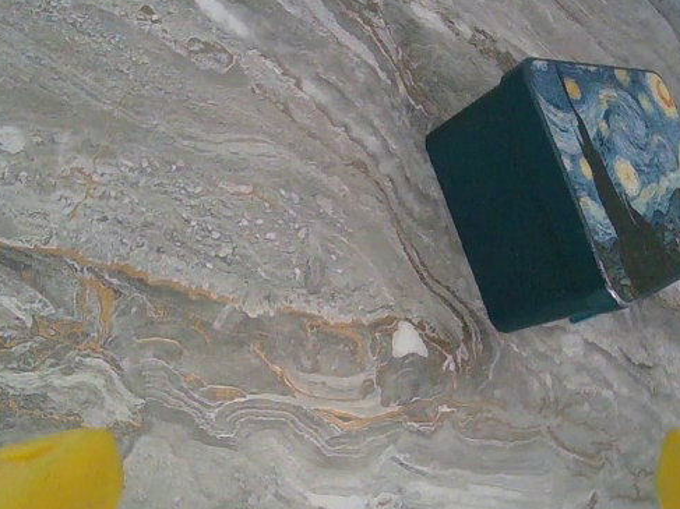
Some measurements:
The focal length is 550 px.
The camera sees the spot at (254, 248) at a depth of 23.2 cm.
In this image, the depth of the spot at (235, 162) is roughly 24.0 cm.
The camera is separated from the spot at (594, 385) by 33.1 cm.
The distance from the camera to the spot at (595, 265) comes out to 23.9 cm.
